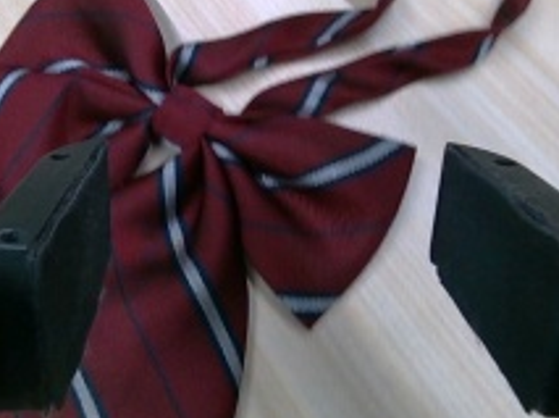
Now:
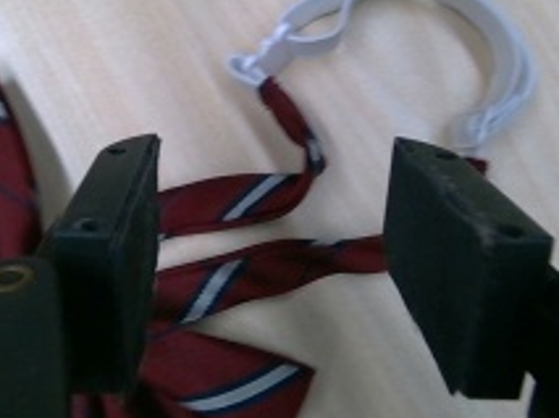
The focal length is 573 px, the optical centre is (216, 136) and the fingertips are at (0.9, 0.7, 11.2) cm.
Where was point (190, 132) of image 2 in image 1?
out of view
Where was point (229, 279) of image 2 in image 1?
[329, 86]
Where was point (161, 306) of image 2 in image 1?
[273, 111]
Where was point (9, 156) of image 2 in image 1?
[126, 14]
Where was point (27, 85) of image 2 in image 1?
out of view
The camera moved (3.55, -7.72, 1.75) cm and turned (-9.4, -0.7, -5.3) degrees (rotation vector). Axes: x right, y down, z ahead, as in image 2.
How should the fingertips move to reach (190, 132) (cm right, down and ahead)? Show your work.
Same point in image 1: out of view, so can't triangulate
Depth: about 16.2 cm
Right of the camera = (x - centre x) * depth / focal length = (190 - 216) * 16.2 / 573 = -0.7 cm
Down from the camera = (y - centre y) * depth / focal length = (132 - 136) * 16.2 / 573 = -0.1 cm
Offset = (right, down, depth) - fingertips = (-0.7, -0.1, 16.2) - (0.9, 0.7, 11.2) = (-1.6, -0.8, 5.0) cm
Between the fingers? no
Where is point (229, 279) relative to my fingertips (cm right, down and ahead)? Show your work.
Same point in image 1: (329, 86)
Lens distortion: small
Corrected for the turn = (329, 86) rotated by (9.4, 0.7, 5.3) degrees = (348, 0)
Shift in y = 0 - 279 = -279 px
Pixels from centre = 0 - 136 = -136 px
Depth = (focal length * move down - pixels from centre * move ahead) / shift = (573 * (-7.72) - (-136) * 1.75) / (-279) = (-4423.56 - (-238)) / (-279) = -4185.56 / (-279) = 15.0 cm
Right of the camera = (x - centre x) * depth / focal length = (229 - 216) * 15.0 / 573 = 0.3 cm
Down from the camera = (y - centre y) * depth / focal length = (279 - 136) * 15.0 / 573 = 3.7 cm
Offset = (right, down, depth) - fingertips = (0.3, 3.7, 15.0) - (0.9, 0.7, 11.2) = (-0.6, 3.0, 3.8) cm
Between the fingers? no
